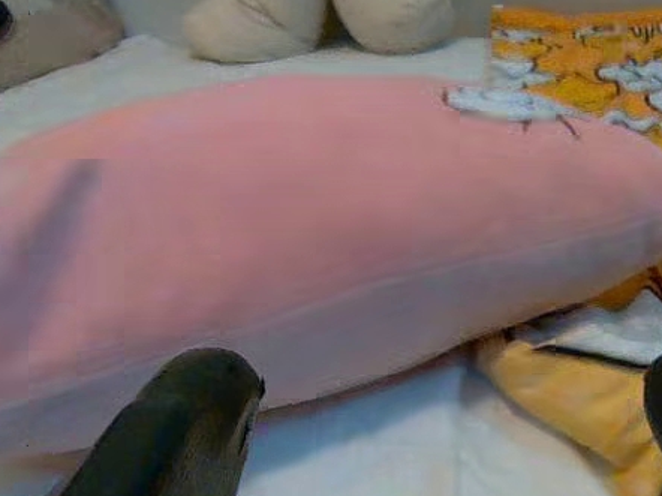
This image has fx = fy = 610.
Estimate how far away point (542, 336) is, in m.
0.324
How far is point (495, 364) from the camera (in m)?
0.334
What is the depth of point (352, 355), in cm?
29.2
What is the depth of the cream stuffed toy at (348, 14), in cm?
104.9
